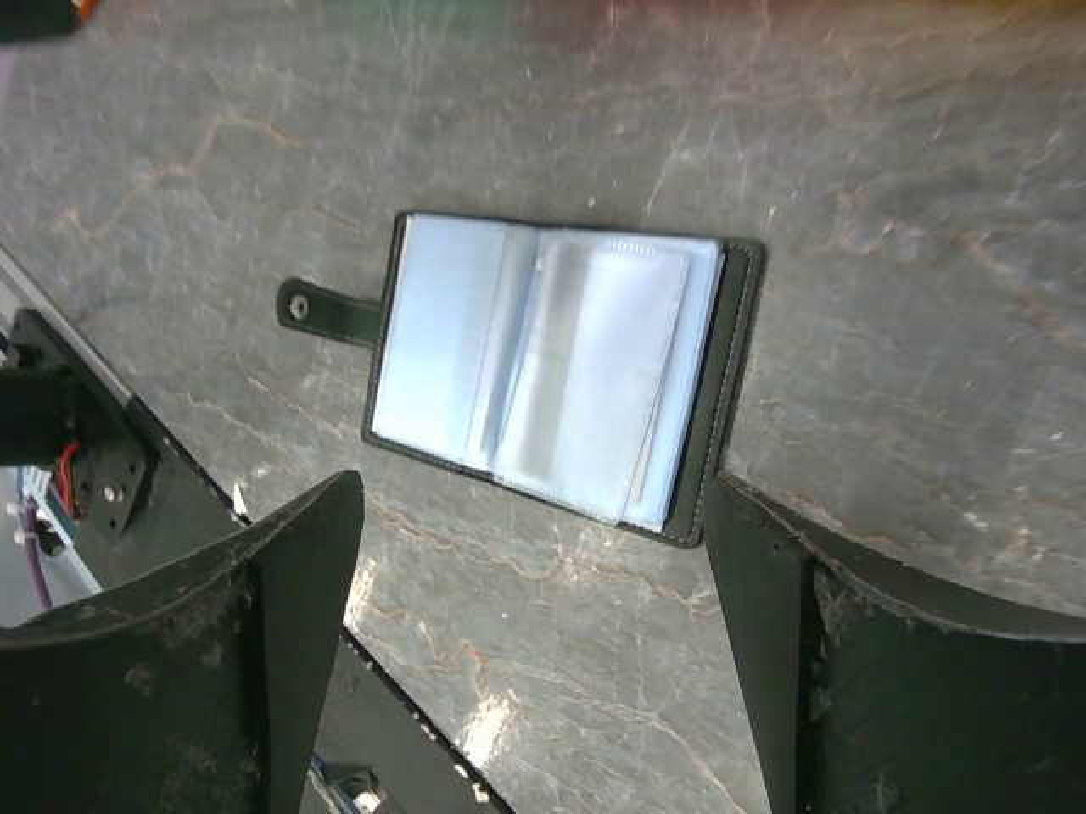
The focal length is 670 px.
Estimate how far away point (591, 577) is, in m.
0.244
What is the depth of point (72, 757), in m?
0.058
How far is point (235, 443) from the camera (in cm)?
35.3
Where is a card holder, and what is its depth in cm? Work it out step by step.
Position in the image: (560, 365)
Endpoints: (479, 479), (533, 224)
Apparent size = sqrt((533 - 479)**2 + (479 - 224)**2) = 261 px
Physical size ~ 10.1 cm
Distance from the camera = focal length * physical size / apparent size = 670 * 10.1 / 261 = 25.9 cm
